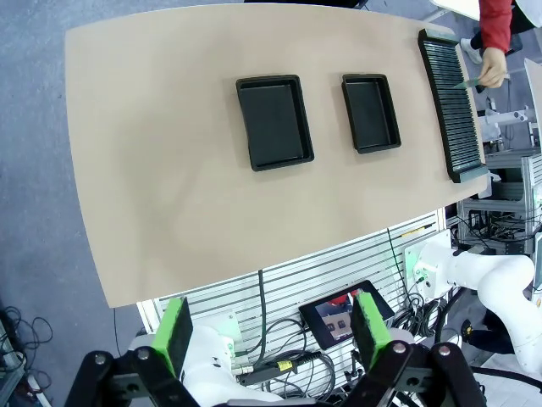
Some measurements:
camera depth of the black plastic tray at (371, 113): 713 mm
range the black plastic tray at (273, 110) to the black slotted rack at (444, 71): 596 mm
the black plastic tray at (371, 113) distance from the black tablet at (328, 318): 559 mm
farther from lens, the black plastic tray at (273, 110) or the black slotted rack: the black slotted rack
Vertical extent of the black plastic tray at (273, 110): 24 mm
